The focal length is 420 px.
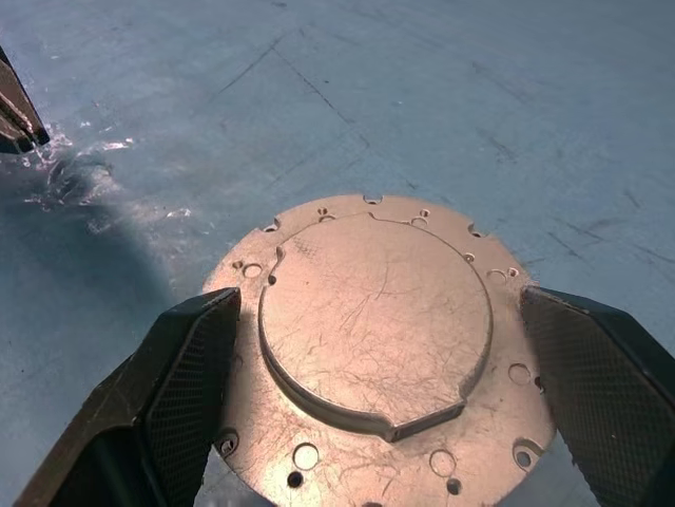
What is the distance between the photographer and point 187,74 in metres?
0.248

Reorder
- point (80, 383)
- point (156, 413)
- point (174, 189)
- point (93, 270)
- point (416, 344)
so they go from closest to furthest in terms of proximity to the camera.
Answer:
1. point (156, 413)
2. point (416, 344)
3. point (80, 383)
4. point (93, 270)
5. point (174, 189)

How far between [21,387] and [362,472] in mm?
131

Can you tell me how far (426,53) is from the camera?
0.243m

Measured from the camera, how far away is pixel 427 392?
81 millimetres

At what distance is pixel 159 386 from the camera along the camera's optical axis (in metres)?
0.063

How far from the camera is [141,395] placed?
0.200 feet

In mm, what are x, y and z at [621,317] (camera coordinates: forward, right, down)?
(74, 52, 11)

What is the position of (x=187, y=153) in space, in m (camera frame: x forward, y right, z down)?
(0.208, -0.073, -0.051)

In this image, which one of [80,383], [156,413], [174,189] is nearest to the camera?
[156,413]

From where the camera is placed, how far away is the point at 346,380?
0.273 feet

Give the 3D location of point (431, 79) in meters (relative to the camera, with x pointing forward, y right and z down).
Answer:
(0.229, 0.055, -0.097)

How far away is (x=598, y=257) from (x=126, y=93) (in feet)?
0.842

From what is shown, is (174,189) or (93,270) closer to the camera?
(93,270)

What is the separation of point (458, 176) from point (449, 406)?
0.431 ft

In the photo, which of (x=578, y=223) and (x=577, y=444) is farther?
(x=578, y=223)

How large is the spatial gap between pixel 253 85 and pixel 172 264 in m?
0.123

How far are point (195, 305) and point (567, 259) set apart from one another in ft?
0.471

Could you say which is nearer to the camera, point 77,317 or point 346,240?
point 346,240

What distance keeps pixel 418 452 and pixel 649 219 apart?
0.156 m

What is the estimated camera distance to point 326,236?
109 mm

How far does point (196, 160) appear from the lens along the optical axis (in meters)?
0.205

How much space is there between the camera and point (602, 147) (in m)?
0.194
